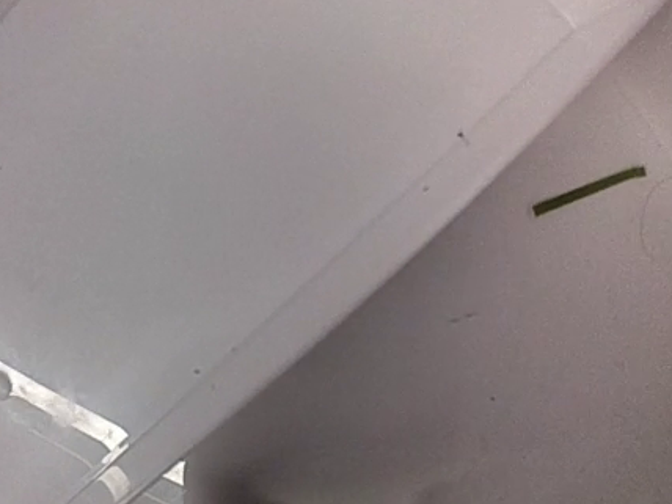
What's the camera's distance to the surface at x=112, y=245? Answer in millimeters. 90
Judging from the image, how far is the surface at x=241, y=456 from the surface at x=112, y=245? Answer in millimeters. 46
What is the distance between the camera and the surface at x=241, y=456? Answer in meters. 0.096
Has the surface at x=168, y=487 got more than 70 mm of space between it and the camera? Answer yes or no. Yes.
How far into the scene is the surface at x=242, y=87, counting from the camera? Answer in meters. 0.087
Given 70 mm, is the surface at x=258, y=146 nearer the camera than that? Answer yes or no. No.
